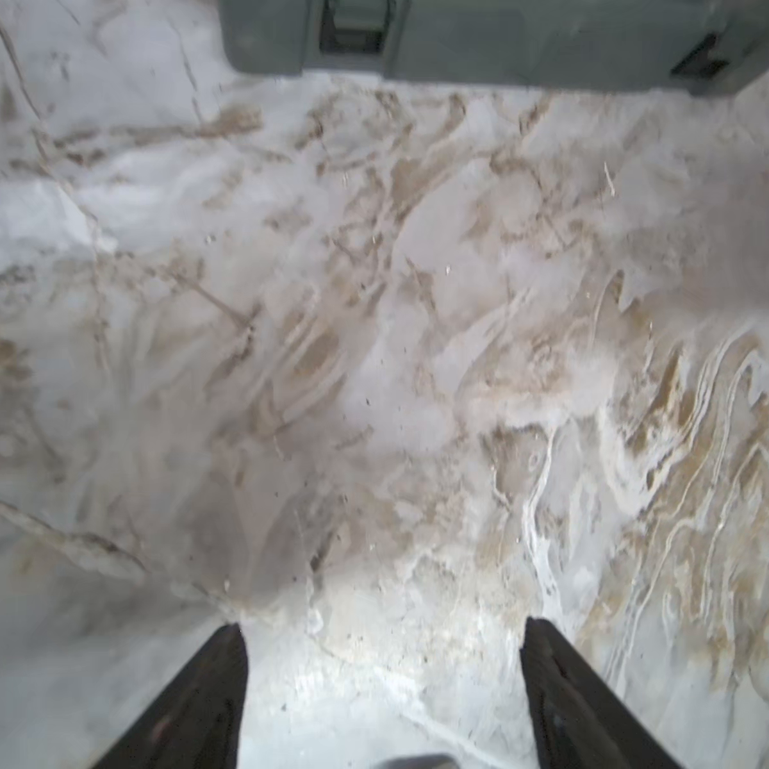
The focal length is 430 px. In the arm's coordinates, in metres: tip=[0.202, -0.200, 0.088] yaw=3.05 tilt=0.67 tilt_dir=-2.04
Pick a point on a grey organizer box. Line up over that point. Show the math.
Grey organizer box: at (701, 46)
Going straight down, the gripper lands at: (332, 565)
Gap right in the image: about 0.169 m
Gap up in the image: about 0.224 m
Image right, in the arm's axes = (cos(yaw), sin(yaw)) = (cos(3.05), sin(3.05)) = (-0.996, 0.091)
Image up, in the arm's axes = (-sin(yaw), cos(yaw)) = (-0.091, -0.996)
Move = gap right * image right + gap up * image up = 0.169 * (-0.996, 0.091) + 0.224 * (-0.091, -0.996) = (-0.189, -0.208) m
New position = tip + move = (0.202, -0.200) + (-0.189, -0.208) = (0.013, -0.408) m
Distance to move = sqrt((-0.189)^2 + (-0.208)^2) = 0.281 m
Lined up before the move (within 0.02 m)? 0.281 >= 0.02, so no
